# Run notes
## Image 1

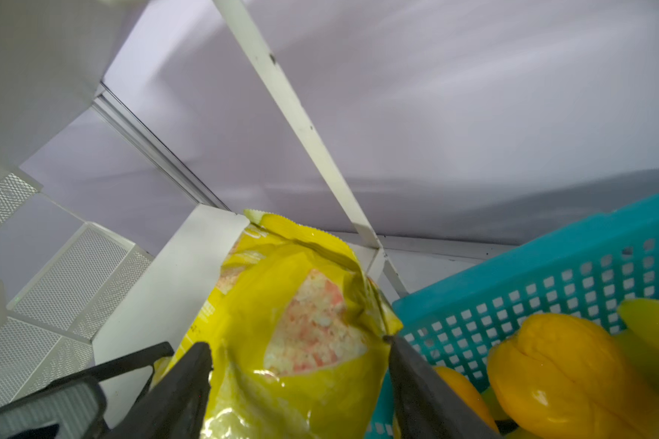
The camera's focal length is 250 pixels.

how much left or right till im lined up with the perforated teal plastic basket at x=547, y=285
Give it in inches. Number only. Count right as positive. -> 6.3
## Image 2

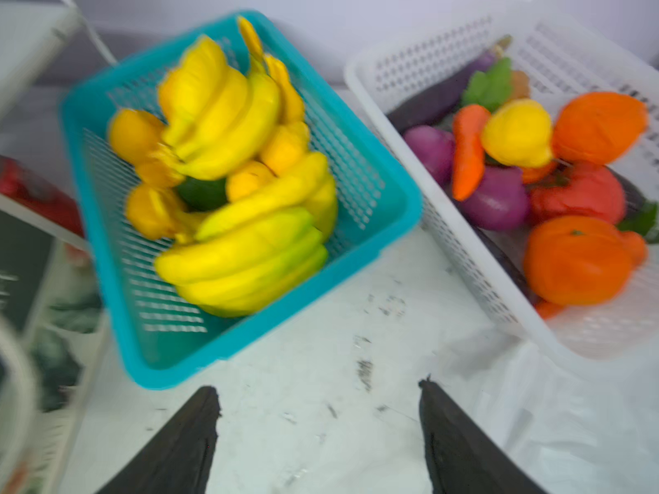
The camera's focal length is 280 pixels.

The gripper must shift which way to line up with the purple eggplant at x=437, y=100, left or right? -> right
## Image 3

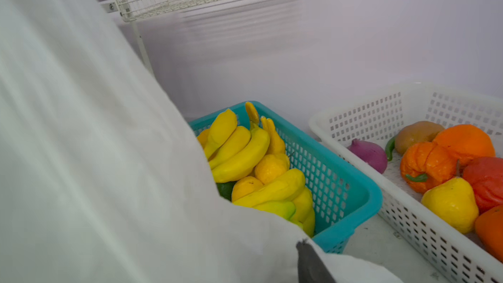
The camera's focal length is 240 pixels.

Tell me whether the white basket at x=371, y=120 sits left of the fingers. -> No
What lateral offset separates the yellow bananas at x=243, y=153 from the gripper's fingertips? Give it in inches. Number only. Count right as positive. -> -0.1
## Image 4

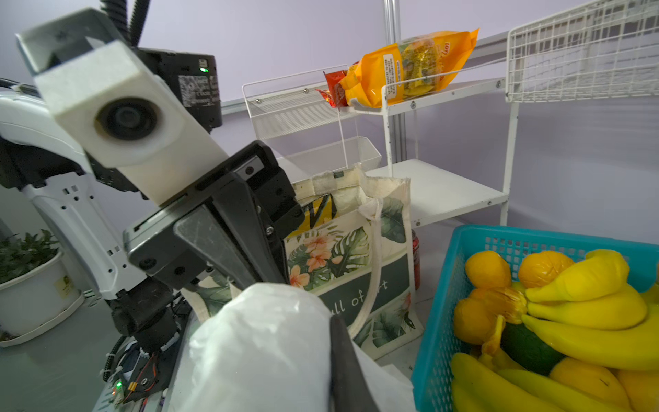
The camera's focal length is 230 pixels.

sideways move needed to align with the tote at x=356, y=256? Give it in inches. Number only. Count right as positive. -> 1.8
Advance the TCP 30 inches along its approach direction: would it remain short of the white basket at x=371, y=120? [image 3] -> No
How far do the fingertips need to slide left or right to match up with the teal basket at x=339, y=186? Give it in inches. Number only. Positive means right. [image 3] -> 4.8
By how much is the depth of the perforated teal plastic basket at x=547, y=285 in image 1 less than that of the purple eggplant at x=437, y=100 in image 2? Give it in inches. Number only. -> 7.5
